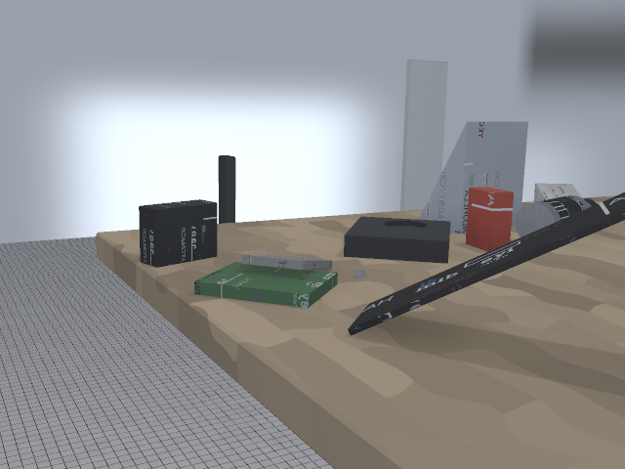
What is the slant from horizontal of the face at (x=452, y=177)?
approx. 90°
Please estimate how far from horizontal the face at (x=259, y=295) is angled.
approx. 90°
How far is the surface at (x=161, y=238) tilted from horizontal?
approx. 90°
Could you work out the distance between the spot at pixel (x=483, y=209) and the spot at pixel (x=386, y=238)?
approx. 120 mm
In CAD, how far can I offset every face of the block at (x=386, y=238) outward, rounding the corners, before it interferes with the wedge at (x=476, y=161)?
approx. 46 mm
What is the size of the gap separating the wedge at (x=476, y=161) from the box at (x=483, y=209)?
approx. 52 mm
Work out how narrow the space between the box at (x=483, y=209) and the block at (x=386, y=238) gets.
approx. 17 mm
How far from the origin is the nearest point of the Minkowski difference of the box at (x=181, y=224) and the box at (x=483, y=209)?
approx. 267 mm
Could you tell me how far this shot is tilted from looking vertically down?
approx. 79°
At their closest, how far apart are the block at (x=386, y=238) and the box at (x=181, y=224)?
approx. 120 mm
